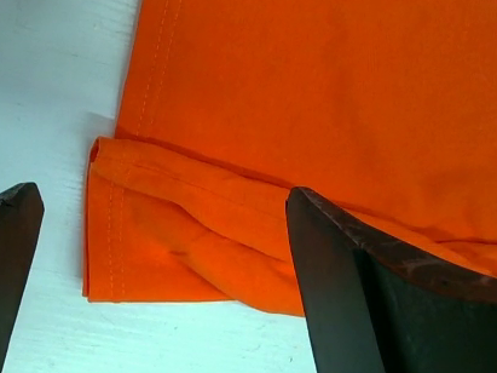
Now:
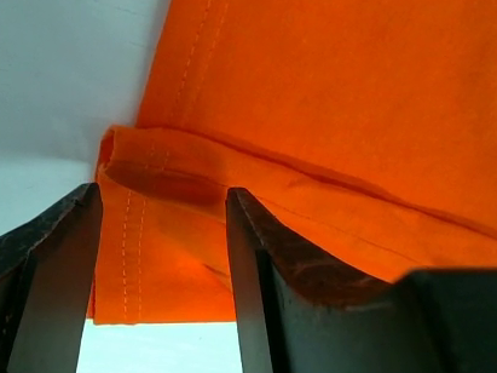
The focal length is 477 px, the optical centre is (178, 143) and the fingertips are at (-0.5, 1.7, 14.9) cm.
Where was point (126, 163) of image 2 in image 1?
[108, 166]
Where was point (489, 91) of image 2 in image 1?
[353, 108]
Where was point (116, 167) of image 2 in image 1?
[101, 169]
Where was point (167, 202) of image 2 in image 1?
[139, 198]
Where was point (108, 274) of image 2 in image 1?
[97, 257]
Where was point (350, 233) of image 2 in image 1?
[274, 216]
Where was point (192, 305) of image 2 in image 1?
[163, 286]
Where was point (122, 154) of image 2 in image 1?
[105, 159]
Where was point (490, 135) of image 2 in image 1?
[363, 140]
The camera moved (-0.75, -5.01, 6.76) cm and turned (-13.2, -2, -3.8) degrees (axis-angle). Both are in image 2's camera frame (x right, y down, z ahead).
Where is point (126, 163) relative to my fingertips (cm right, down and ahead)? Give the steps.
Same point in image 1: (108, 166)
Lens distortion: small
Corrected for the turn = (108, 166) rotated by (13.2, 2, 3.8) degrees = (126, 51)
Parallax in y = 51 - 163 = -112 px
Pixels from centre = 51 - 143 = -92 px
Depth = (focal length × move down - pixels from centre × move ahead) / parallax = (477 × (-5.01) - (-92) × 6.76) / (-112) = (-2389.77 - (-621.92)) / (-112) = -1767.85 / (-112) = 15.8 cm
Right of the camera = (x - centre x) × depth / focal length = (126 - 178) × 15.8 / 477 = -1.7 cm
Down from the camera = (y - centre y) × depth / focal length = (163 - 143) × 15.8 / 477 = 0.7 cm
Offset = (right, down, depth) - fingertips = (-1.7, 0.7, 15.8) - (-0.5, 1.7, 14.9) = (-1.2, -1.0, 0.9) cm
If I closed now, would that point be between the fingertips? maybe
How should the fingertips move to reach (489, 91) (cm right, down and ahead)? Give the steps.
Same point in image 1: (353, 108)
Lens distortion: small
Corrected for the turn = (353, 108) rotated by (13.2, 2, 3.8) degrees = (386, 6)
Parallax in x = 386 - 489 = -103 px
Pixels from centre = 386 - 178 = 208 px
Depth = (focal length × move right - pixels from centre × move ahead) / parallax = (477 × (-0.75) - 208 × 6.76) / (-103) = (-357.75 - 1406.08) / (-103) = -1763.83 / (-103) = 17.1 cm
Right of the camera ≈ 11.3 cm
Down from the camera ≈ -1.9 cm
Offset = (right, down, depth) - fingertips = (11.3, -1.9, 17.1) - (-0.5, 1.7, 14.9) = (11.8, -3.6, 2.2) cm
If I closed now, would that point be between the fingertips? no
